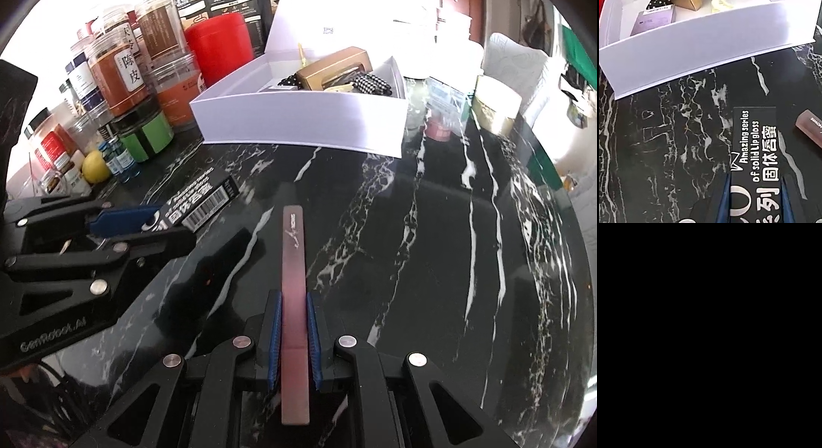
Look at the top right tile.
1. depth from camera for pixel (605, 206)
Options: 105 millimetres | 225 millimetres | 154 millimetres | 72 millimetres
154 millimetres
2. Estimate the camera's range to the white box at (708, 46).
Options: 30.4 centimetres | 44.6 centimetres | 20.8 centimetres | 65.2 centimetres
20.8 centimetres
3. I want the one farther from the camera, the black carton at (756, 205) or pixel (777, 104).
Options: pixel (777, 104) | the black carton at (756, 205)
pixel (777, 104)
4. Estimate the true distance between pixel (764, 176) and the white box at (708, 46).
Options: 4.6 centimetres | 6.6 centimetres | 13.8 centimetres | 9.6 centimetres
13.8 centimetres
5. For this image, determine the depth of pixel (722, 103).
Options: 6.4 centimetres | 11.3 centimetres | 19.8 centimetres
19.8 centimetres
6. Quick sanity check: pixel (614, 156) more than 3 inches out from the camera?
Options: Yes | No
Yes
